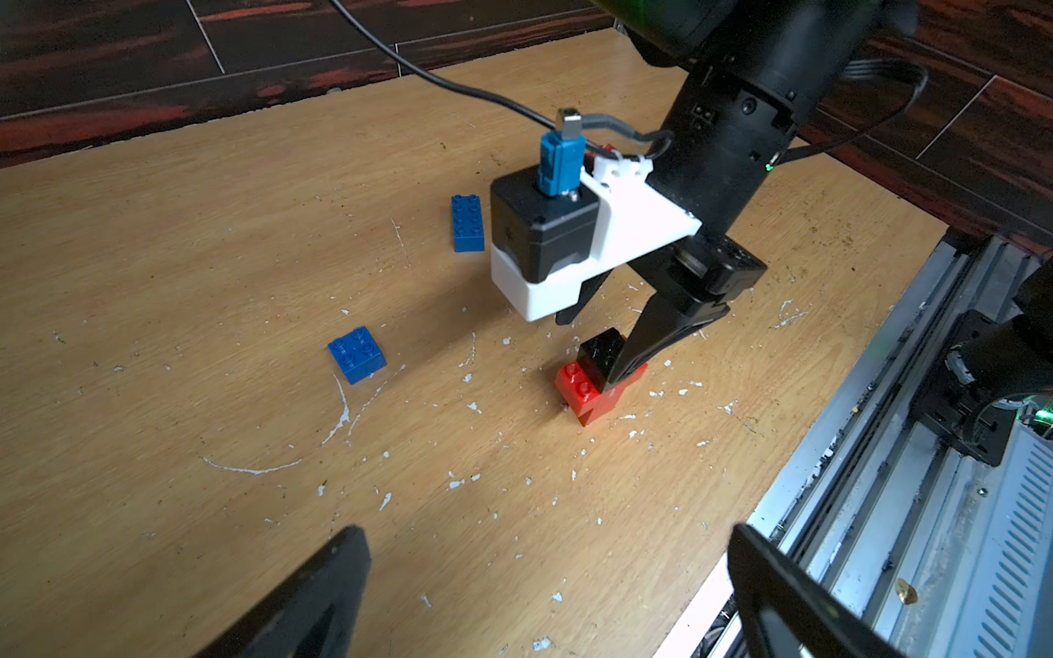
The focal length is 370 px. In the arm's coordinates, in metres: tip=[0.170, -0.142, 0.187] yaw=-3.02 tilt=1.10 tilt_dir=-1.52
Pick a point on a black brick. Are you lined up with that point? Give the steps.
Black brick: at (598, 350)
Where the gripper would land if lowered straight down: (503, 586)
Error right in the image: about 0.054 m
Error up in the image: about 0.122 m
Image right, in the arm's axes = (cos(yaw), sin(yaw)) = (cos(-3.02), sin(-3.02)) = (-0.993, -0.121)
Image up, in the arm's axes = (-sin(yaw), cos(yaw)) = (0.121, -0.993)
Move = error right * image right + error up * image up = 0.054 * (-0.993, -0.121) + 0.122 * (0.121, -0.993) = (-0.039, -0.128) m
Target = tip + move = (0.170, -0.142) + (-0.039, -0.128) = (0.131, -0.270) m
Length of the move = sqrt((-0.039)^2 + (-0.128)^2) = 0.134 m
Lined up (within 0.02 m)? 0.134 >= 0.02, so no
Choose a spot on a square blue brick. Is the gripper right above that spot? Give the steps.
Square blue brick: at (358, 355)
Where the gripper would land if lowered straight down: (503, 586)
Error right in the image: about -0.124 m
Error up in the image: about 0.146 m
Image right, in the arm's axes = (cos(yaw), sin(yaw)) = (cos(-3.02), sin(-3.02)) = (-0.993, -0.121)
Image up, in the arm's axes = (-sin(yaw), cos(yaw)) = (0.121, -0.993)
Move = error right * image right + error up * image up = -0.124 * (-0.993, -0.121) + 0.146 * (0.121, -0.993) = (0.141, -0.130) m
Target = tip + move = (0.170, -0.142) + (0.141, -0.130) = (0.311, -0.272) m
Length of the move = sqrt(0.141^2 + (-0.130)^2) = 0.192 m
Lined up (within 0.02 m)? 0.192 >= 0.02, so no
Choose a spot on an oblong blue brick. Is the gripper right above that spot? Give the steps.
Oblong blue brick: at (467, 222)
Where the gripper would land if lowered straight down: (503, 586)
Error right in the image: about -0.053 m
Error up in the image: about 0.302 m
Image right, in the arm's axes = (cos(yaw), sin(yaw)) = (cos(-3.02), sin(-3.02)) = (-0.993, -0.121)
Image up, in the arm's axes = (-sin(yaw), cos(yaw)) = (0.121, -0.993)
Move = error right * image right + error up * image up = -0.053 * (-0.993, -0.121) + 0.302 * (0.121, -0.993) = (0.089, -0.293) m
Target = tip + move = (0.170, -0.142) + (0.089, -0.293) = (0.259, -0.435) m
Length of the move = sqrt(0.089^2 + (-0.293)^2) = 0.306 m
Lined up (within 0.02 m)? 0.306 >= 0.02, so no
